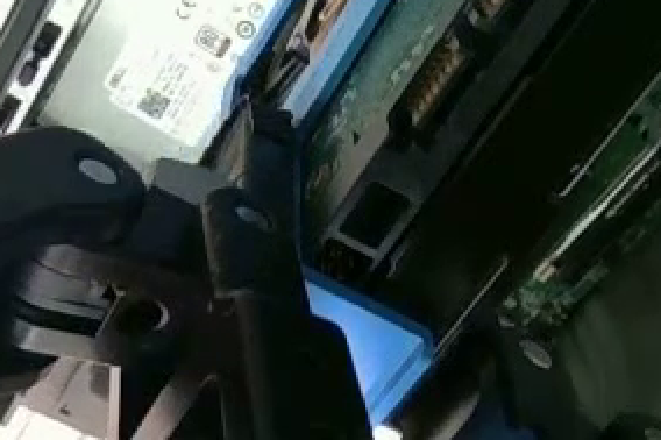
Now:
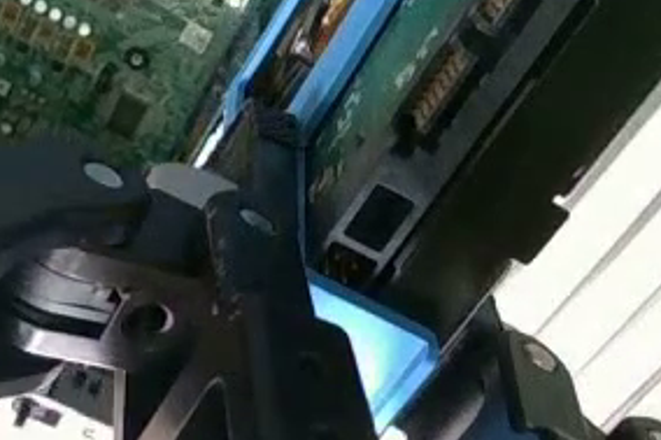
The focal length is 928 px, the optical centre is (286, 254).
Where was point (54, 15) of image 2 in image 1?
hidden
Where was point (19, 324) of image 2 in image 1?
on the gripper
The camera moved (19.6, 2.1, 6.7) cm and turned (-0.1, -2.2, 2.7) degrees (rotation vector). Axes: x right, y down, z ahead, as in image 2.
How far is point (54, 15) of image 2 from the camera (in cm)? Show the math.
In image 1: hidden, so can't triangulate
Estimated depth ≈ 42.0 cm
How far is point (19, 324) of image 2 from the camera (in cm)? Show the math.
In image 1: it moves with the camera, so can't triangulate
Estimated depth ≈ 10.7 cm
